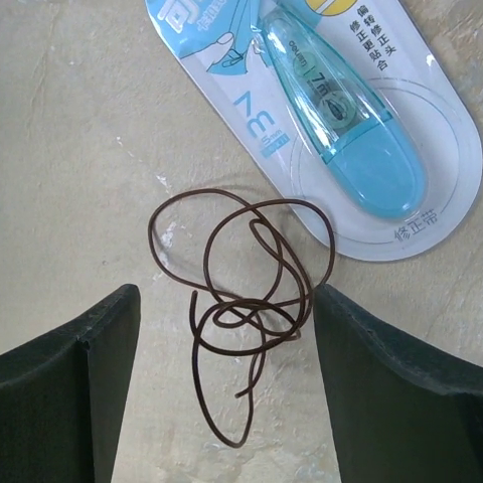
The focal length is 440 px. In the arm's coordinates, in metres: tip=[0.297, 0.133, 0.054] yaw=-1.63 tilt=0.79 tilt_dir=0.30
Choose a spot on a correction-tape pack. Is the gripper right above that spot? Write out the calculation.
Correction-tape pack: at (315, 72)
Where the gripper would land: (261, 267)
Offset right in the image ≈ 0.025 m
Offset up in the image ≈ 0.075 m
Image right, in the arm's axes = (cos(yaw), sin(yaw)) = (cos(-1.63), sin(-1.63)) = (-0.059, -0.998)
Image up, in the arm's axes = (-sin(yaw), cos(yaw)) = (0.998, -0.059)
Move = offset right · image right + offset up · image up = 0.025 · (-0.059, -0.998) + 0.075 · (0.998, -0.059) = (0.073, -0.029) m
Goal = tip + move = (0.297, 0.133) + (0.073, -0.029) = (0.370, 0.104) m
Length of the move = √(0.073² + (-0.029)²) = 0.079 m
Lined up (within 0.02 m)? 0.079 ≥ 0.02, so no
